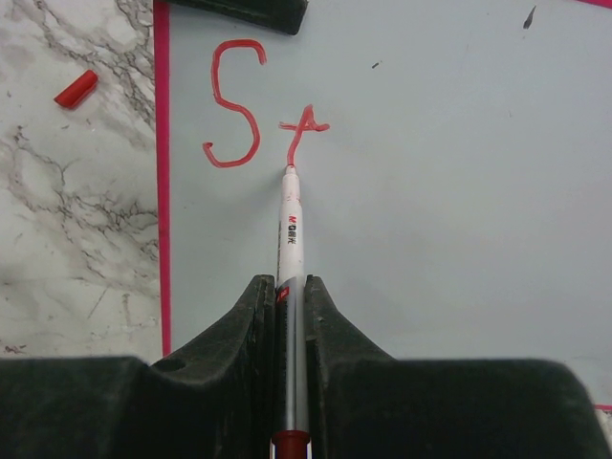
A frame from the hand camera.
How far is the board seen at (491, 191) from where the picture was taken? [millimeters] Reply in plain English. Roughly 214 millimetres from the viewpoint.
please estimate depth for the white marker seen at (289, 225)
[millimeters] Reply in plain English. It's 164 millimetres away.
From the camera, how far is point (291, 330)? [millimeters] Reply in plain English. It's about 96 millimetres away.
